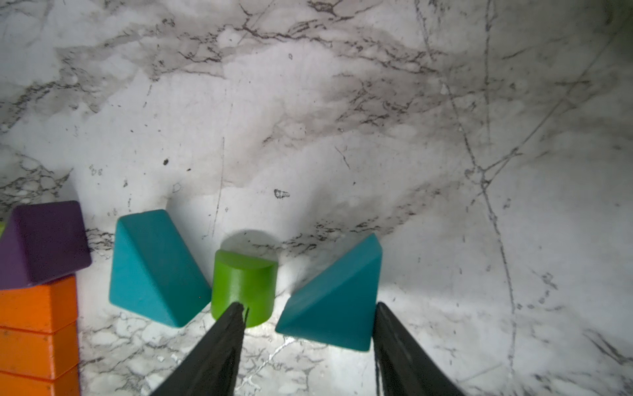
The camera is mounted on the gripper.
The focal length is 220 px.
<question>Where's the teal triangle at (159, 286) relative to the claw, left or right?</question>
<answer>Left</answer>
<question>How much farther forward along the tool axis is the teal triangle at (159, 286) than the fingertips?</question>
<answer>13 mm</answer>
